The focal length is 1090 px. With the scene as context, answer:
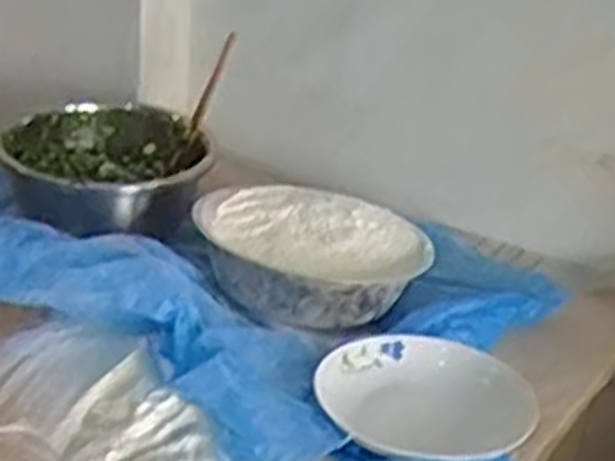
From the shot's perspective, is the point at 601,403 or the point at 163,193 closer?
the point at 163,193

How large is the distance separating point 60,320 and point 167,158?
0.294 metres

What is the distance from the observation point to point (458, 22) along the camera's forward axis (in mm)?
1264

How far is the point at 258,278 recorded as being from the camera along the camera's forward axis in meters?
1.047

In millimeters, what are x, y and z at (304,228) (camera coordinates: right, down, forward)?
(-3, -2, 1150)

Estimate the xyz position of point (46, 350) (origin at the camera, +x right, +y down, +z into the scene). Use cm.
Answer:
(-25.0, 11.5, 103.7)

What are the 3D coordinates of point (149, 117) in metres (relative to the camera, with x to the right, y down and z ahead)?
(-0.192, -0.137, 1.309)

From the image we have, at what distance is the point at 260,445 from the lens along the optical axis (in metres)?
0.902

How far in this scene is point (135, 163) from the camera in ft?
4.196

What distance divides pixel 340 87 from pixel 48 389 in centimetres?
54.5

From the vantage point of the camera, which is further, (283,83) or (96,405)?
(283,83)

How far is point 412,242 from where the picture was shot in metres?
1.151

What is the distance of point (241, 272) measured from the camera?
1067mm

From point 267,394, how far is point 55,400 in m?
0.195

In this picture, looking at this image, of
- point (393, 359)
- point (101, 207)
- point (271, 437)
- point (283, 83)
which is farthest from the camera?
point (283, 83)

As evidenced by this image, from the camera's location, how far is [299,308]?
104.7 cm

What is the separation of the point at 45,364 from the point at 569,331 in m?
0.532

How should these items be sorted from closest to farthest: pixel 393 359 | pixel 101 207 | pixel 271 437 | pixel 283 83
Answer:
pixel 271 437
pixel 393 359
pixel 101 207
pixel 283 83

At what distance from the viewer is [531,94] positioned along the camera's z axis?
4.141 ft

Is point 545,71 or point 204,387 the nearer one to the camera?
point 204,387

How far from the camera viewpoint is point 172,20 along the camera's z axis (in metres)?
1.386

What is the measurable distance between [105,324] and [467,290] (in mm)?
374

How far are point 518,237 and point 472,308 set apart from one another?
0.680 feet
